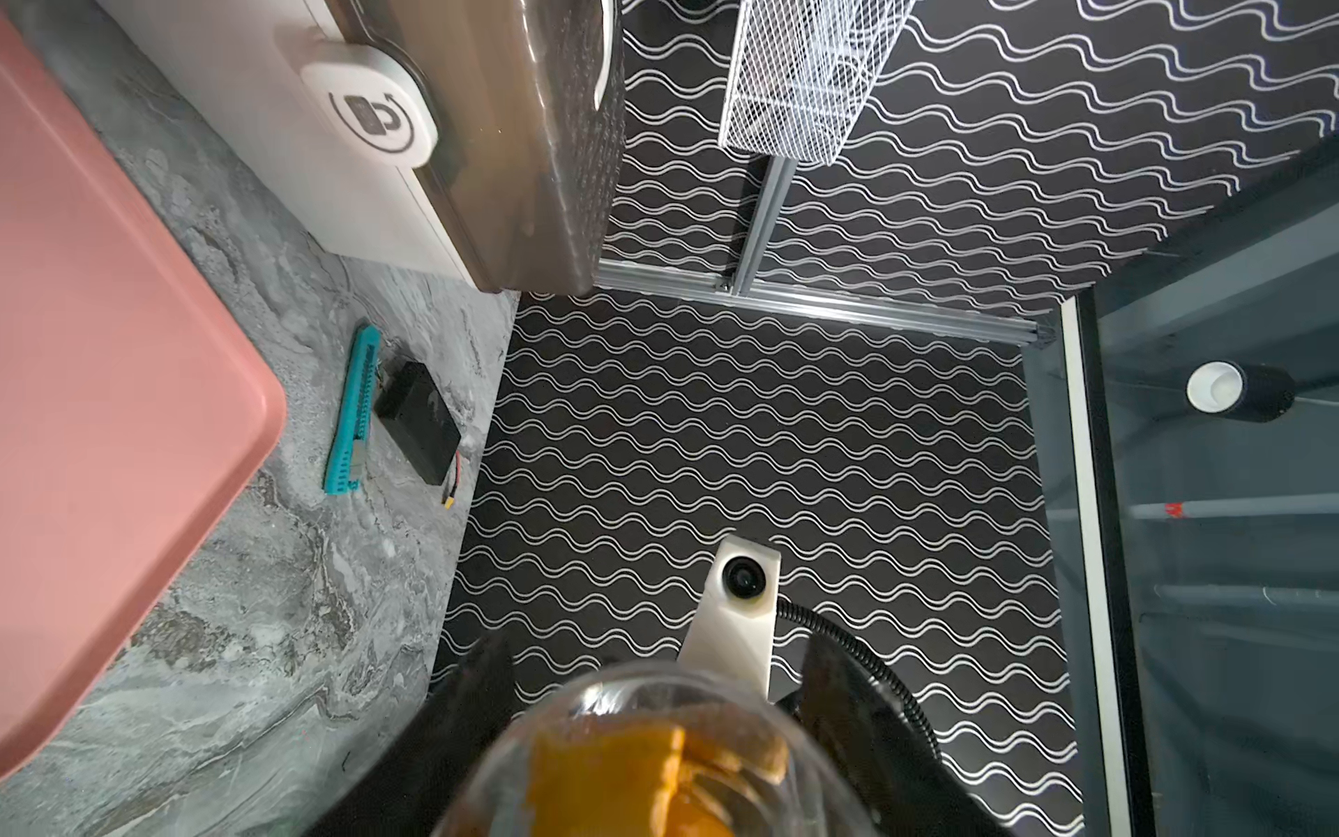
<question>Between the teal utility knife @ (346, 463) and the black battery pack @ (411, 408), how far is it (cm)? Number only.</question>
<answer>8.5</answer>
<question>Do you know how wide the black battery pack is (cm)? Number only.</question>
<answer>7.1</answer>
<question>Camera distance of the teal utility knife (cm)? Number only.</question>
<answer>41.2</answer>
